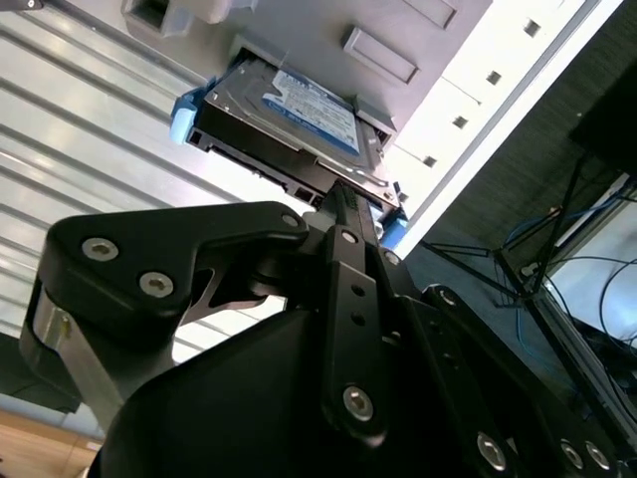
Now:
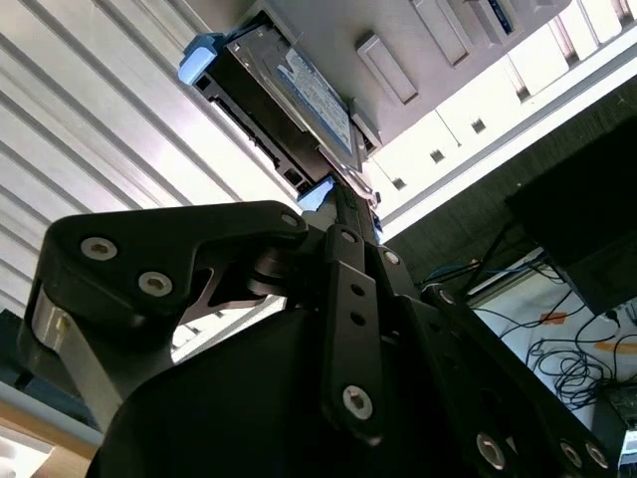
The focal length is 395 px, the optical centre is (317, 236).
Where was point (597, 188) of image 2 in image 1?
out of view
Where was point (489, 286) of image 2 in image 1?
[577, 231]
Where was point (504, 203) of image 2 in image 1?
[568, 140]
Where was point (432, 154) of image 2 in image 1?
[454, 122]
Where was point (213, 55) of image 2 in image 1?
[193, 111]
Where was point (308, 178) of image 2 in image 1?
[318, 192]
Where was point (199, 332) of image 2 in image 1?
hidden
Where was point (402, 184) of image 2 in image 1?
[433, 161]
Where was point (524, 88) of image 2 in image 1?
[530, 21]
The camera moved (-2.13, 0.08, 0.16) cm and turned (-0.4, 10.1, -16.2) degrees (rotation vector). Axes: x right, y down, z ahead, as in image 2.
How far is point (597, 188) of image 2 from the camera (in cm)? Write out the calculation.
In image 1: out of view, so can't triangulate
Depth by eye ≈ 102.1 cm
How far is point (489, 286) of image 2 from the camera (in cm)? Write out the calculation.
In image 1: (577, 231)
Lens distortion: small
With the camera's turn undone = (577, 231) rotated by (0.4, -10.1, 16.2) degrees = (480, 286)
Disparity in x = 480 - 489 = -9 px, too small to triangulate
Depth by eye ≈ 126.9 cm
